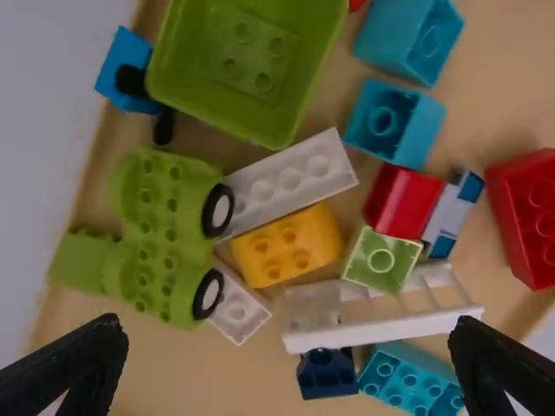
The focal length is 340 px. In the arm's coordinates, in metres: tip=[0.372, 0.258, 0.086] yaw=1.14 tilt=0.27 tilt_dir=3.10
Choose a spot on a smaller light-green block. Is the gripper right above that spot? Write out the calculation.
Smaller light-green block: at (382, 260)
Going straight down, the gripper lands at: (303, 242)
Offset right in the image ≈ 0.042 m
Offset up in the image ≈ -0.009 m
Image right, in the arm's axes = (cos(yaw), sin(yaw)) = (cos(1.14), sin(1.14)) = (0.418, 0.909)
Image up, in the arm's axes = (-sin(yaw), cos(yaw)) = (-0.909, 0.418)
Move = offset right × image right + offset up × image up = 0.042 × (0.418, 0.909) + (-0.009) × (-0.909, 0.418) = (0.026, 0.034) m
Goal = tip + move = (0.372, 0.258) + (0.026, 0.034) = (0.398, 0.292) m
Distance to move = √(0.026² + 0.034²) = 0.043 m
Lined up (within 0.02 m)? 0.043 ≥ 0.02, so no
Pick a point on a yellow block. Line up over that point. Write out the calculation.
Yellow block: at (301, 242)
Going straight down, the gripper lands at: (303, 242)
Offset right in the image ≈ -0.001 m
Offset up in the image ≈ 0.000 m
Image right, in the arm's axes = (cos(yaw), sin(yaw)) = (cos(1.14), sin(1.14)) = (0.418, 0.909)
Image up, in the arm's axes = (-sin(yaw), cos(yaw)) = (-0.909, 0.418)
Move = offset right × image right + offset up × image up = -0.001 × (0.418, 0.909) + 0.000 × (-0.909, 0.418) = (0.000, -0.001) m
Goal = tip + move = (0.372, 0.258) + (0.000, -0.001) = (0.372, 0.257) m
Distance to move = √(0.000² + (-0.001)²) = 0.001 m
Lined up before the move (within 0.02 m)? 0.001 < 0.02, so yes
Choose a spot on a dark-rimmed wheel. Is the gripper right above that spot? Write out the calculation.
Dark-rimmed wheel: at (211, 288)
Going straight down, the gripper lands at: (303, 242)
Offset right in the image ≈ -0.049 m
Offset up in the image ≈ -0.025 m
Image right, in the arm's axes = (cos(yaw), sin(yaw)) = (cos(1.14), sin(1.14)) = (0.418, 0.909)
Image up, in the arm's axes = (-sin(yaw), cos(yaw)) = (-0.909, 0.418)
Move = offset right × image right + offset up × image up = -0.049 × (0.418, 0.909) + (-0.025) × (-0.909, 0.418) = (0.002, -0.055) m
Goal = tip + move = (0.372, 0.258) + (0.002, -0.055) = (0.374, 0.203) m
Distance to move = √(0.002² + (-0.055)²) = 0.055 m
Lined up (within 0.02 m)? 0.055 ≥ 0.02, so no
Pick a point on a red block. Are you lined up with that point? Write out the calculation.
Red block: at (401, 201)
Going straight down, the gripper lands at: (303, 242)
Offset right in the image ≈ 0.047 m
Offset up in the image ≈ 0.024 m
Image right, in the arm's axes = (cos(yaw), sin(yaw)) = (cos(1.14), sin(1.14)) = (0.418, 0.909)
Image up, in the arm's axes = (-sin(yaw), cos(yaw)) = (-0.909, 0.418)
Move = offset right × image right + offset up × image up = 0.047 × (0.418, 0.909) + 0.024 × (-0.909, 0.418) = (-0.002, 0.053) m
Goal = tip + move = (0.372, 0.258) + (-0.002, 0.053) = (0.370, 0.311) m
Distance to move = √((-0.002)² + 0.053²) = 0.053 m
Lined up (within 0.02 m)? 0.053 ≥ 0.02, so no
